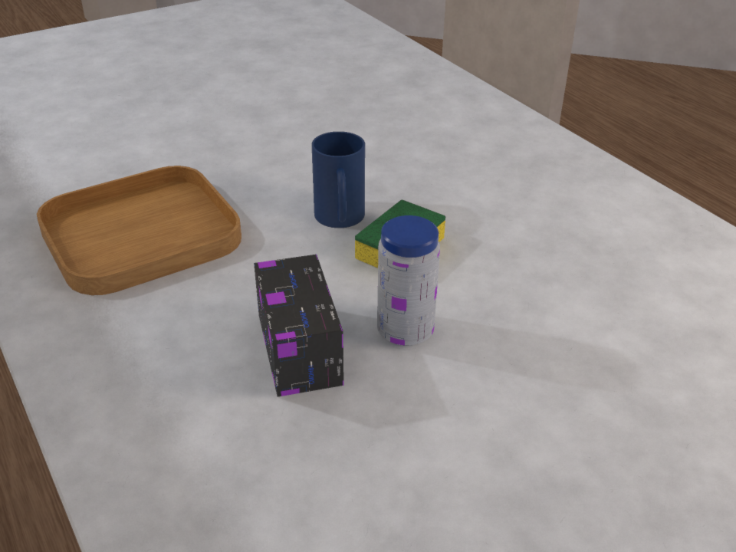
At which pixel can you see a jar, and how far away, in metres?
[407,280], 0.848 metres

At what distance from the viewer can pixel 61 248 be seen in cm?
104.8

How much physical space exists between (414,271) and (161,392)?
290 millimetres

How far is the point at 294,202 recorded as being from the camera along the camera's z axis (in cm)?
114.4

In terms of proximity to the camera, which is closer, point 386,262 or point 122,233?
point 386,262

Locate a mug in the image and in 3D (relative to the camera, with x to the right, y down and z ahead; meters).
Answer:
[339,179], at (-0.036, -0.120, 1.021)

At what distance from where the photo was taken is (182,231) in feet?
3.542

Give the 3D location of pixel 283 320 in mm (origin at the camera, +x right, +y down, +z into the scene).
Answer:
(-85, 44, 825)

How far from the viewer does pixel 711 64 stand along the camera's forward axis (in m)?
3.277

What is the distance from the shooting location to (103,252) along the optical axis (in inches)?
40.96

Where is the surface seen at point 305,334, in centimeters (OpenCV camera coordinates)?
(-6.1, 5.8, 80.8)

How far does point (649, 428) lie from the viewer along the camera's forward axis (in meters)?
0.817

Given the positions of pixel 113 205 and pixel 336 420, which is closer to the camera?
pixel 336 420

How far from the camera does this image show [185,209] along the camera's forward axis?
1121mm

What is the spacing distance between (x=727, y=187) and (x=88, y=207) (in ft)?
6.861

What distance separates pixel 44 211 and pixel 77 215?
0.043 metres

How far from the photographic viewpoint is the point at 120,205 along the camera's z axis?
44.37 inches

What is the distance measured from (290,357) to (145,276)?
0.271 meters
